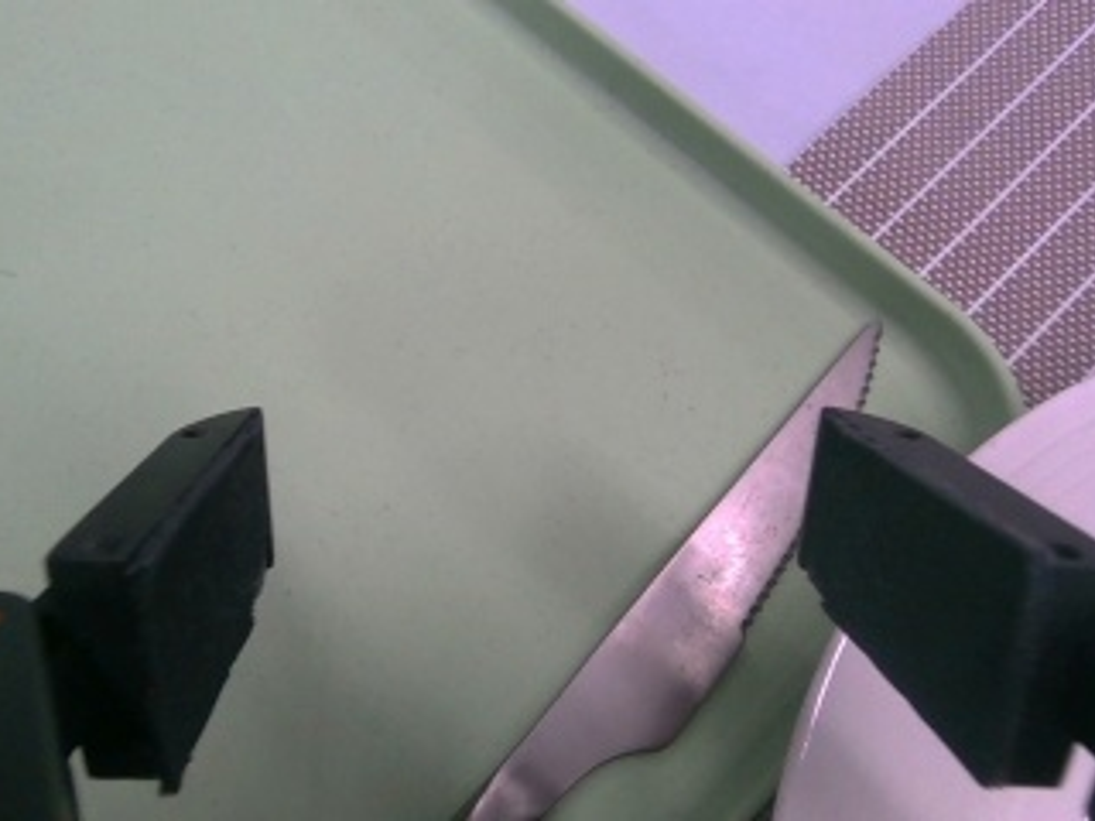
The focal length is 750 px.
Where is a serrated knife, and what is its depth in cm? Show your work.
Location: (627, 702)
Opposite edges: (666, 569), (745, 634)
Size in pixels = sqrt((745 - 666)**2 + (634 - 569)**2) = 102 px
Physical size ~ 1.9 cm
Distance = focal length * physical size / size in pixels = 750 * 1.9 / 102 = 14.0 cm
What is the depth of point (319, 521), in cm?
15.7
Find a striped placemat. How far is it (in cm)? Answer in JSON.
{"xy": [1004, 162], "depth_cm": 16.8}
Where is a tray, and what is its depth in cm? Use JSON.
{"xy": [128, 217], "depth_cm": 18.1}
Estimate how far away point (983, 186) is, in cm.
16.7
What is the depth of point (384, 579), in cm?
15.3
